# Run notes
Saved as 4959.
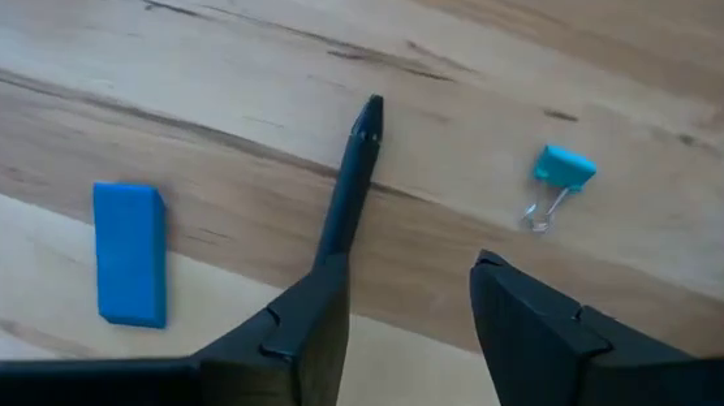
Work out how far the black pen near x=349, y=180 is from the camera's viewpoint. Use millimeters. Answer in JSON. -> {"estimate_mm": 125}
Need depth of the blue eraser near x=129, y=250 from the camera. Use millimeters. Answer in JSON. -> {"estimate_mm": 138}
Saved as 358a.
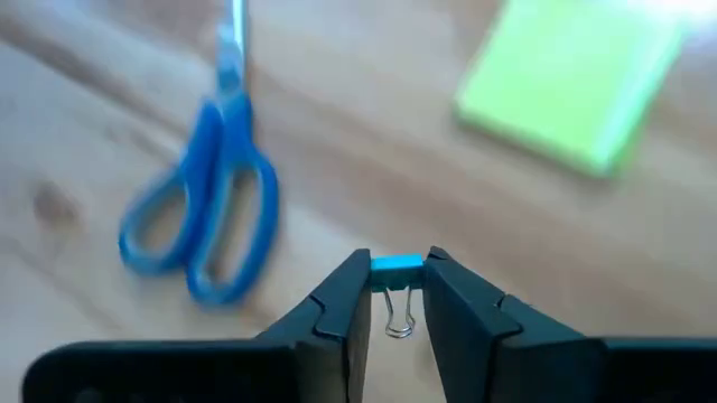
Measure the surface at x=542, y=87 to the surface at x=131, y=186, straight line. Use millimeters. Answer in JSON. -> {"estimate_mm": 210}
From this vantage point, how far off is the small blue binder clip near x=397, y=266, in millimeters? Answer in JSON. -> {"estimate_mm": 101}
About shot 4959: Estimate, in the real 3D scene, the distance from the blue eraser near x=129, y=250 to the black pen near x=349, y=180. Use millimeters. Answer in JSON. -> {"estimate_mm": 75}
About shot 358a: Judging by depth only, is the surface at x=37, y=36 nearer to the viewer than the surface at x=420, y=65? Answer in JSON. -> {"estimate": false}
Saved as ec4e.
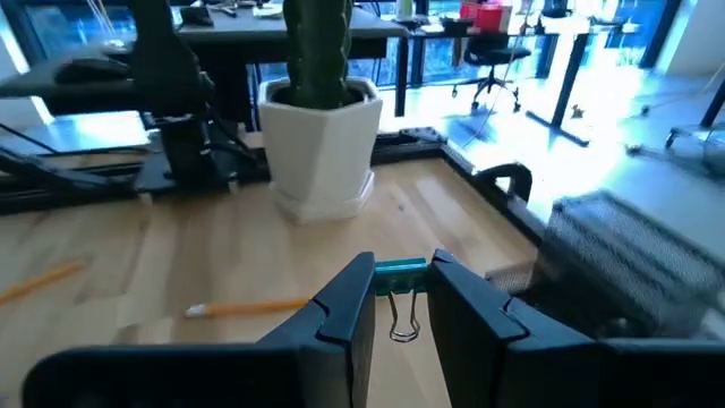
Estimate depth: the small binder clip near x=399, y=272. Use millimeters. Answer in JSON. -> {"estimate_mm": 104}
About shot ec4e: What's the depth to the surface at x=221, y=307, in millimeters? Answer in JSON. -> {"estimate_mm": 324}
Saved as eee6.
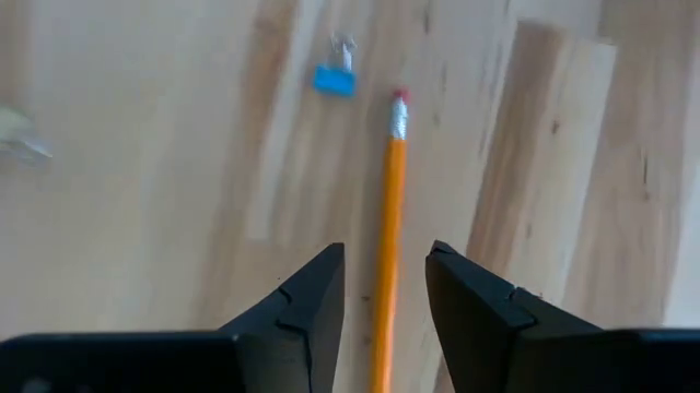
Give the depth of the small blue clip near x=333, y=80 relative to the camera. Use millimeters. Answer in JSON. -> {"estimate_mm": 131}
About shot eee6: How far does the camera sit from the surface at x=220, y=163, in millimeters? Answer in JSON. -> {"estimate_mm": 130}
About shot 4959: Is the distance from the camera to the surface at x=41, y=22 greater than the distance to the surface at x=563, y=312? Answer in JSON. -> {"estimate": true}
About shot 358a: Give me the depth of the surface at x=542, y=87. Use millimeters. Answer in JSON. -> {"estimate_mm": 169}
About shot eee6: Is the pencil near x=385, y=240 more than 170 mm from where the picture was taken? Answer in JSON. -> {"estimate": false}
